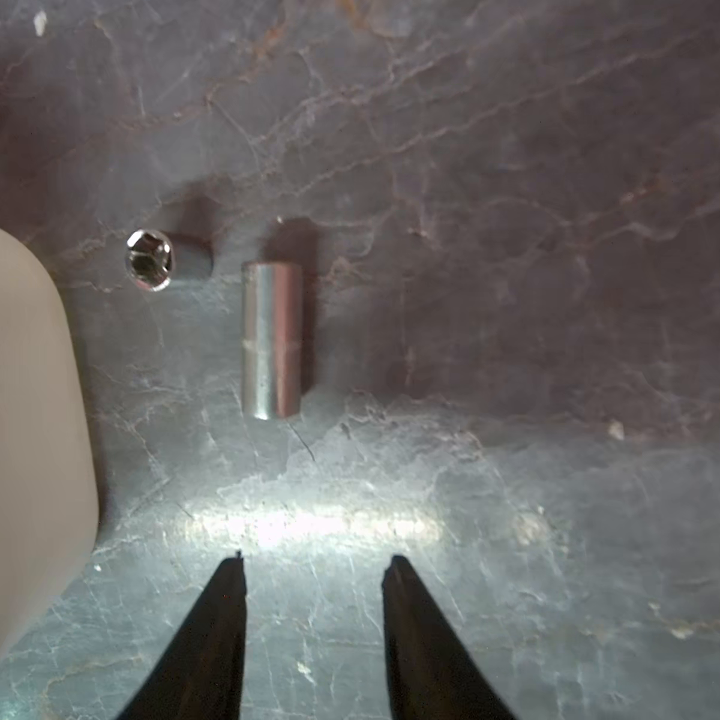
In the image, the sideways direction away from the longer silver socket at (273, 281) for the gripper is right.
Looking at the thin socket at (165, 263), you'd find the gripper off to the right in this shot.
